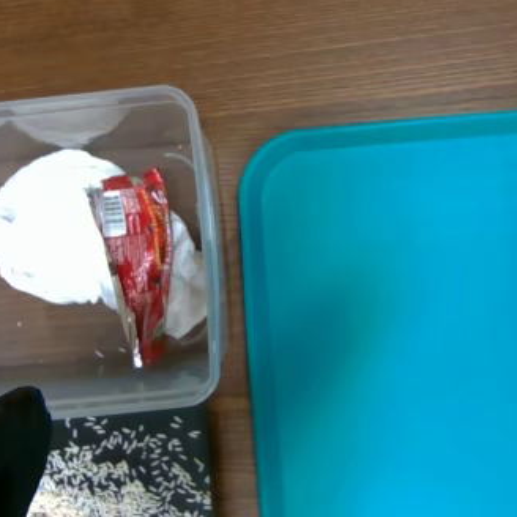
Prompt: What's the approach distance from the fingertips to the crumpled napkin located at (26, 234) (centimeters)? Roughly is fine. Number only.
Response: 26

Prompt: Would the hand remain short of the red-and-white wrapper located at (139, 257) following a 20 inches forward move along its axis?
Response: nope

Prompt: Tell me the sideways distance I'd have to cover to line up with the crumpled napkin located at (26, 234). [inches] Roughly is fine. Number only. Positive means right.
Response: -8

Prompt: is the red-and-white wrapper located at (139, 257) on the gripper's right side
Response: nope

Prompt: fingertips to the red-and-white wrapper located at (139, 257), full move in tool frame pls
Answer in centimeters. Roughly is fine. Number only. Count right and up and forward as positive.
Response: (-11, -10, 24)

